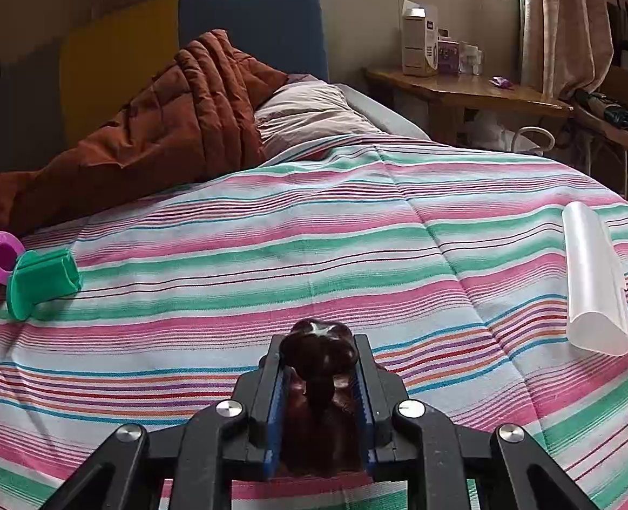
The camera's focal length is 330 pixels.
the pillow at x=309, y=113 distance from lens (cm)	46.2
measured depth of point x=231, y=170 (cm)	36.9
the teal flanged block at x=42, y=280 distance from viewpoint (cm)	19.4
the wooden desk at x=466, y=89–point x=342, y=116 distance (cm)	46.7
